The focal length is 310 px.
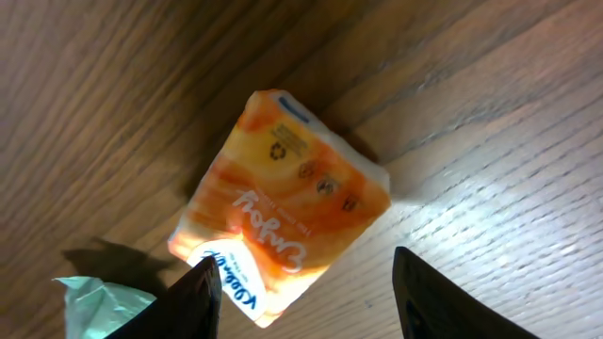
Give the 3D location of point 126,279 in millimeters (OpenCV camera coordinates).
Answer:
(-95, 61, 167)

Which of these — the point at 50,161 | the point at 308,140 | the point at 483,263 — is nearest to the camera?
the point at 308,140

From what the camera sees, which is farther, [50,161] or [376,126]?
[50,161]

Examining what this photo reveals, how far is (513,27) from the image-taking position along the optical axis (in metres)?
0.09

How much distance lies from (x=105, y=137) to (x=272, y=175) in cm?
9.2

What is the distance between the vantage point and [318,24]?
10.1 cm

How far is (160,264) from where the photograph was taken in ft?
0.51

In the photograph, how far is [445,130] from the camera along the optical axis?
4.05 inches

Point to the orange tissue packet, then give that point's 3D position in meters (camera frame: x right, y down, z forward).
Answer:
(282, 203), at (-0.005, 0.011, 0.094)

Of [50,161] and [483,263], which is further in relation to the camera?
[50,161]

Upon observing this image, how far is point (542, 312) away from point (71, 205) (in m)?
0.22

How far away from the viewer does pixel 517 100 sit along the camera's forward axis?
95 mm

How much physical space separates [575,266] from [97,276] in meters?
0.22

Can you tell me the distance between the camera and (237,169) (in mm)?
95

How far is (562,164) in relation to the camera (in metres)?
0.10

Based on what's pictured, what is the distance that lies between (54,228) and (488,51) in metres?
0.22

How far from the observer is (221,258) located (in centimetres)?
10.5

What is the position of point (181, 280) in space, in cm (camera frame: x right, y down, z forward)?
(-2.9, 2.8, 7.6)
